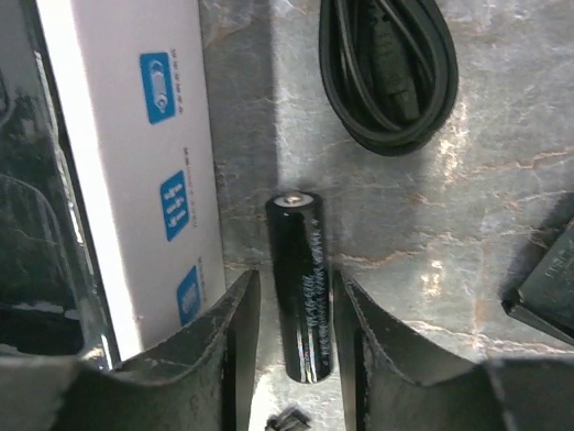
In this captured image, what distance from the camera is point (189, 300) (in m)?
0.125

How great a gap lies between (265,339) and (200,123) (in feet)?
0.283

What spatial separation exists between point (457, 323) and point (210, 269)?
8.8 centimetres

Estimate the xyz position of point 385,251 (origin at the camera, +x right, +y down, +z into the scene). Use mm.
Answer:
(33, 12, 144)

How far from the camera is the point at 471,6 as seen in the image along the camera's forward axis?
0.369 ft

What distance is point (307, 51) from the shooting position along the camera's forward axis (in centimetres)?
12.5

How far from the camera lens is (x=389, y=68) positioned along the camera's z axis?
0.370 ft

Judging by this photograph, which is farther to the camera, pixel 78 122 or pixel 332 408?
pixel 332 408

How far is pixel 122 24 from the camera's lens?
0.286 feet

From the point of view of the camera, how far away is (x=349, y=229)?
0.144 meters

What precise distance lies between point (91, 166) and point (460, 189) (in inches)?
4.04

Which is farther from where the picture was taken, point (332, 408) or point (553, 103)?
point (332, 408)

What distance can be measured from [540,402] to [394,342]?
0.055 m

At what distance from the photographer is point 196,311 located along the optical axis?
0.130 m

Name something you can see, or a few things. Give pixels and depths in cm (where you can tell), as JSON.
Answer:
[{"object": "black cylinder", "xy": [302, 308], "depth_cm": 14.1}, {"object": "coiled black cord", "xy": [387, 55]}]

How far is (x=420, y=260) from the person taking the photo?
0.143m

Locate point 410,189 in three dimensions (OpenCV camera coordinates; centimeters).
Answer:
(3.9, -0.8, 13.4)

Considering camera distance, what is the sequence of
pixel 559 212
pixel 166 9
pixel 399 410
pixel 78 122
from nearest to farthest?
pixel 399 410
pixel 78 122
pixel 166 9
pixel 559 212
